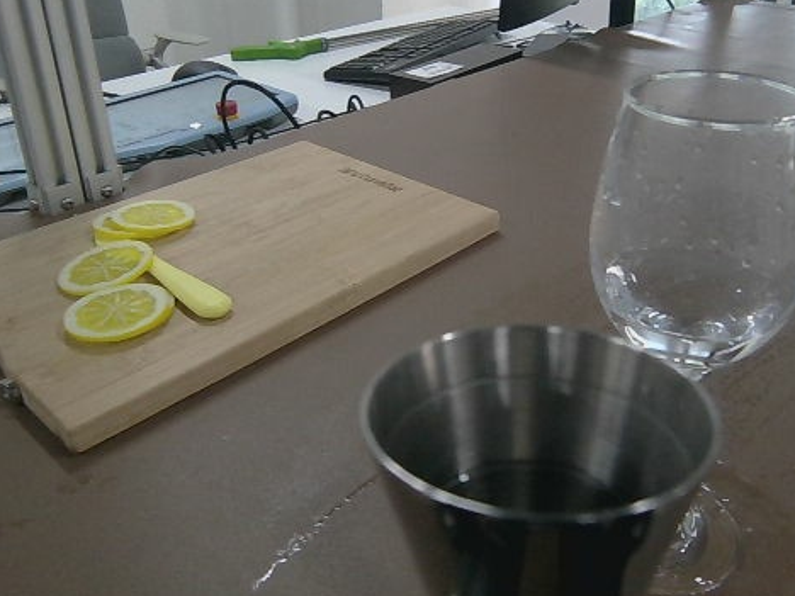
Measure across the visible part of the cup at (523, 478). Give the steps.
Real size ≈ 6.9 cm
Edge pixels: (383, 478), (702, 478)
Apparent size = 702 - 383 = 319 px
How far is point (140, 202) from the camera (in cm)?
59.6
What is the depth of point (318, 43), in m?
1.522
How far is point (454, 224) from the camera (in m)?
0.577
